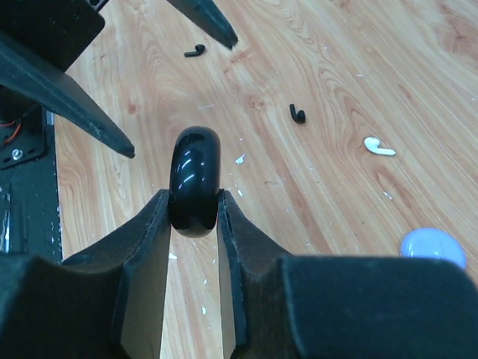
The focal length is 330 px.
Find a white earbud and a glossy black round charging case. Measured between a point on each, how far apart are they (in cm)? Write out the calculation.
White earbud: pixel (374, 145), depth ≈ 35.7 cm
Glossy black round charging case: pixel (194, 176), depth ≈ 12.6 cm
Gap in the image plane ≈ 18.9 cm
Depth gap = 35.7 - 12.6 = 23.1 cm
Distance = √(gap in the image plane² + depth gap²) = √(18.9² + 23.1²) = 29.8 cm
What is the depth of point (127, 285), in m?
0.065
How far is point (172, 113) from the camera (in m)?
0.437
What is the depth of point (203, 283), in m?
0.322
